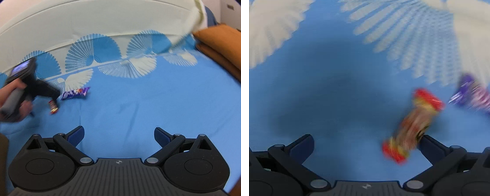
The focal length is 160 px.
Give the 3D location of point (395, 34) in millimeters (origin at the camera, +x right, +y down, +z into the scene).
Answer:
(28, -67, 161)

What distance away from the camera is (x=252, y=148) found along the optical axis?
14.8cm

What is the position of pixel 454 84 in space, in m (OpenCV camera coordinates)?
(0.086, -0.013, 0.150)

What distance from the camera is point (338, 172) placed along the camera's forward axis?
141 mm

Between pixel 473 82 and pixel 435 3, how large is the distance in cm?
10.6

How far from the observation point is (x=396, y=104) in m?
0.15

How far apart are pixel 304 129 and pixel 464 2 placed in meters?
0.25

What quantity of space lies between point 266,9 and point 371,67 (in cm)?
18.0

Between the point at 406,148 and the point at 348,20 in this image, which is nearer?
the point at 406,148

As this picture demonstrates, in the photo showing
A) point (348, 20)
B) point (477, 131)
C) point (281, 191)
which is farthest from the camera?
point (348, 20)

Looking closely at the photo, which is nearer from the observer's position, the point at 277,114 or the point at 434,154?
the point at 434,154

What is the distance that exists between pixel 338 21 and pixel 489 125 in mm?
202

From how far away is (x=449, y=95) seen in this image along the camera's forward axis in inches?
5.86

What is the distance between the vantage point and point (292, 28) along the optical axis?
0.17 metres

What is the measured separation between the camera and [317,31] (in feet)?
0.54

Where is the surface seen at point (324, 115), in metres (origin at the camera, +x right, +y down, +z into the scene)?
(-0.043, 0.017, 0.151)

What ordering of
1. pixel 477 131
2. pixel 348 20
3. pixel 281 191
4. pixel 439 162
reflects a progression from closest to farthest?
pixel 281 191, pixel 439 162, pixel 477 131, pixel 348 20

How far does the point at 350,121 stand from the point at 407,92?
6.0 centimetres

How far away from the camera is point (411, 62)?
0.511 feet

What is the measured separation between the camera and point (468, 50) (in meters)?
0.16

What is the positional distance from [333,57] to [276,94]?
2.93 inches

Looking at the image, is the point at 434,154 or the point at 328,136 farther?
the point at 328,136

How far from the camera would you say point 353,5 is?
16.7 cm
